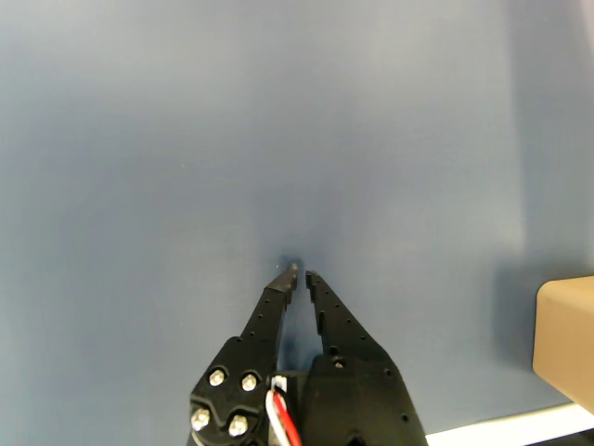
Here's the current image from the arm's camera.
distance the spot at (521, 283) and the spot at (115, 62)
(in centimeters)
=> 32.6 cm
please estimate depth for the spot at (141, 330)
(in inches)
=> 6.4 in
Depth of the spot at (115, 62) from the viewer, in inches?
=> 6.1 in
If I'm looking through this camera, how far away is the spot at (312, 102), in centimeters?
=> 15.7 cm
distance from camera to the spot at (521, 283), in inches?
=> 6.4 in
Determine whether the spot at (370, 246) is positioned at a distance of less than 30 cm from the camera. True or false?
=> True
